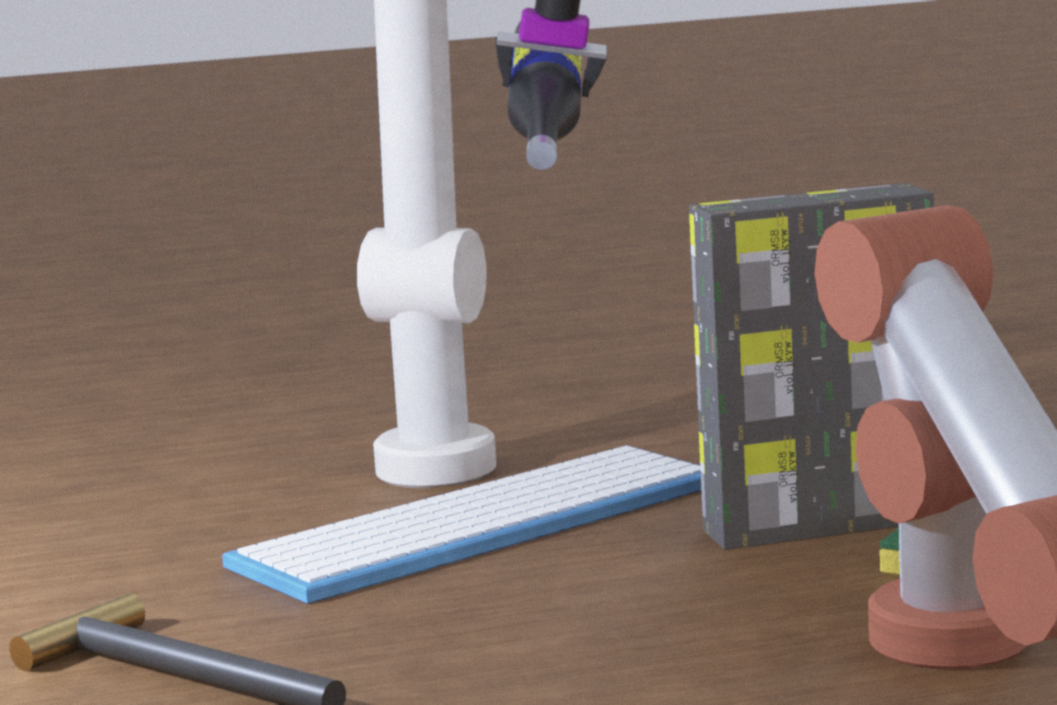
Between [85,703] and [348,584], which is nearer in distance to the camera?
[85,703]

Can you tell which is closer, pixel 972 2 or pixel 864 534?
pixel 864 534

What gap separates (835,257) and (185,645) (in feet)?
1.771

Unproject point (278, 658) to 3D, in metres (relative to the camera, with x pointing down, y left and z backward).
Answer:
(0.225, 0.183, -1.721)

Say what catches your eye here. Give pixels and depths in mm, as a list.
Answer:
- keyboard [463, 523]: 1966 mm
- box [780, 369]: 1886 mm

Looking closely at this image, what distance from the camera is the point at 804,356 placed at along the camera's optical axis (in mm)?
1888

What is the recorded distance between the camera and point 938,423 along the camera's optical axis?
154.5 centimetres

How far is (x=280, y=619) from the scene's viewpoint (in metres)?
1.805

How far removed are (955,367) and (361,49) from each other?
15.685 feet

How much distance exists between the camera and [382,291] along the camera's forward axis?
6.929ft

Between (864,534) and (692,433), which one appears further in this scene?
(692,433)

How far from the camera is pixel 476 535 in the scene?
76.30 inches

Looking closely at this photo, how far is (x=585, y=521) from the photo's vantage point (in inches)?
78.53

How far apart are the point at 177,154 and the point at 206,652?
2.836 metres

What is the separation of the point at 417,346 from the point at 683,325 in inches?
26.28

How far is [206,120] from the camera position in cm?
490.6

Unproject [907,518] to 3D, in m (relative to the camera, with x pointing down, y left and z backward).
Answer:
(0.114, -0.260, -1.611)

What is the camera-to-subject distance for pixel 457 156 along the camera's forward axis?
417.6 cm
